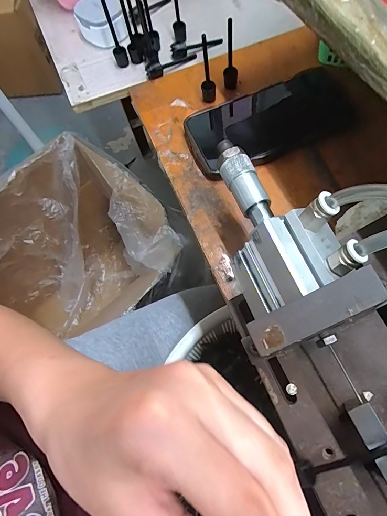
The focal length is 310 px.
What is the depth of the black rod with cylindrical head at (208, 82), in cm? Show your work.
Opposite edges: (205, 34), (205, 103)
Real size ≈ 6.9 cm
Size in pixels = 103 - 34 = 69 px
Depth = focal length * real size / size in pixels = 310 * 6.9 / 69 = 31.0 cm
